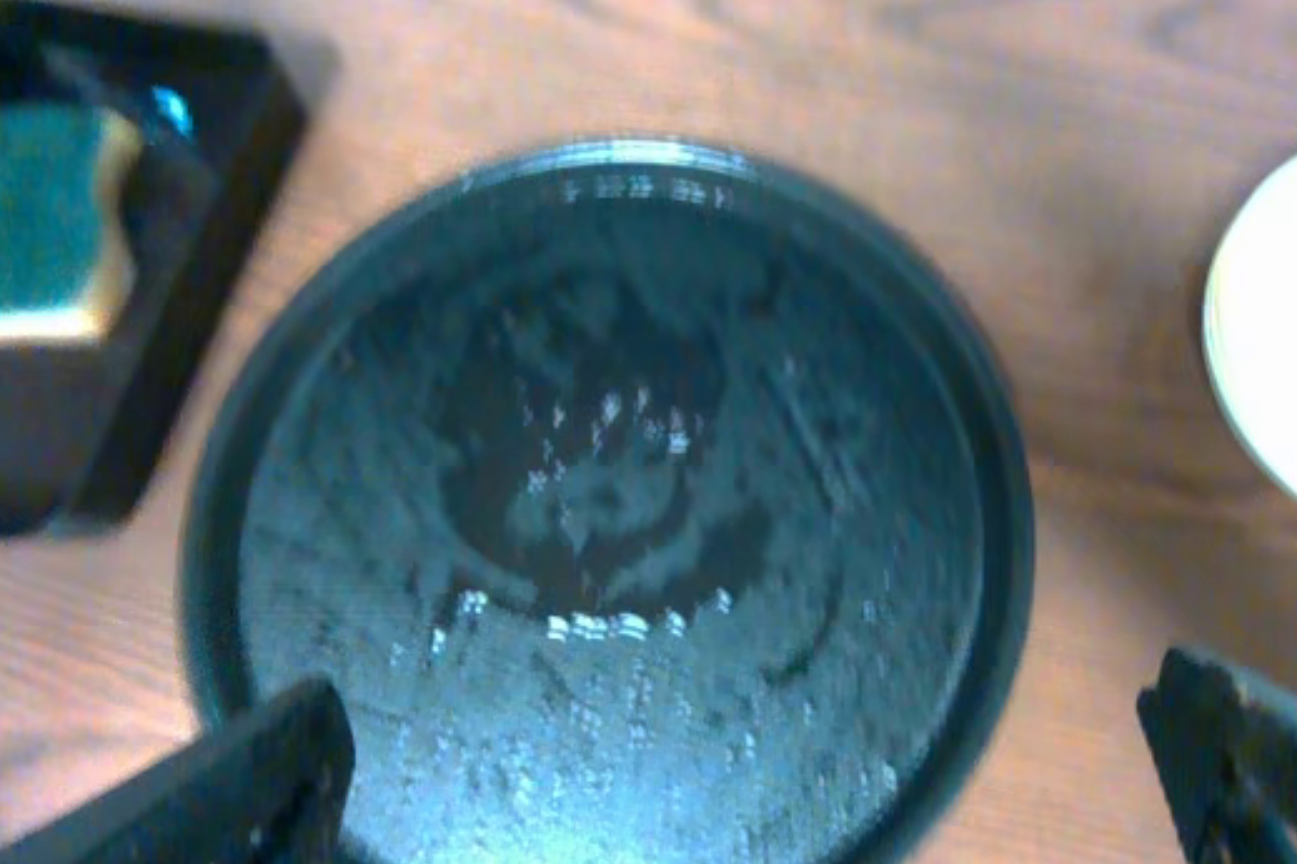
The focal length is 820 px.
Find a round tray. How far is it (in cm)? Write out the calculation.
Pixel: (609, 507)
Endpoints: (189, 512), (1030, 512)
Size in the image = 1030 - 189 = 841 px
Actual size: about 36.7 cm
Depth = focal length * actual size / size in the image = 820 * 36.7 / 841 = 35.8 cm
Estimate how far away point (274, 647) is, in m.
0.351
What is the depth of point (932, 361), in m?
0.369
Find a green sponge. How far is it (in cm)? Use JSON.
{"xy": [46, 281], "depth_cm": 38.1}
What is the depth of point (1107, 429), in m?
0.360
